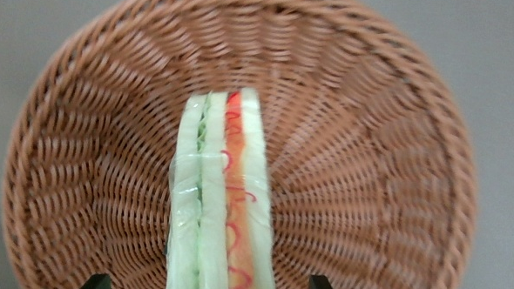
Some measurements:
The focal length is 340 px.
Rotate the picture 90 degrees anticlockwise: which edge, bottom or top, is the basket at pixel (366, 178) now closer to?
top
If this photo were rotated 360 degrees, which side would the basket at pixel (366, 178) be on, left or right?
right
